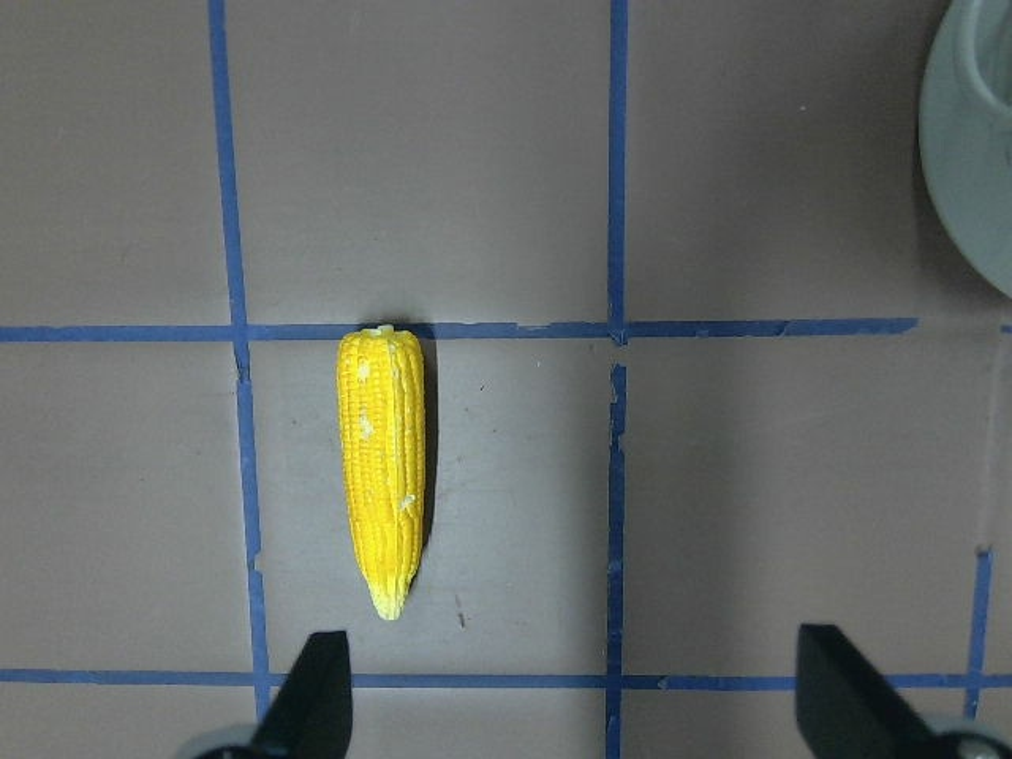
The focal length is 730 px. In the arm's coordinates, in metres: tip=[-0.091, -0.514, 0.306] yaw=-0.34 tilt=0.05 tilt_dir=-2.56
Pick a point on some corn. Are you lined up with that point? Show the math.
Corn: pixel (381, 399)
Spot straight below the gripper: (545, 400)
Error right in the image ≈ -0.095 m
Error up in the image ≈ 0.009 m
Image right, in the arm's axes = (cos(yaw), sin(yaw)) = (cos(-0.34), sin(-0.34)) = (0.943, -0.333)
Image up, in the arm's axes = (-sin(yaw), cos(yaw)) = (0.333, 0.943)
Move = error right × image right + error up × image up = -0.095 × (0.943, -0.333) + 0.009 × (0.333, 0.943) = (-0.087, 0.040) m
Target = tip + move = (-0.091, -0.514) + (-0.087, 0.040) = (-0.178, -0.474) m
Distance to move = √((-0.087)² + 0.040²) = 0.096 m
Lined up (within 0.02 m)? 0.096 ≥ 0.02, so no
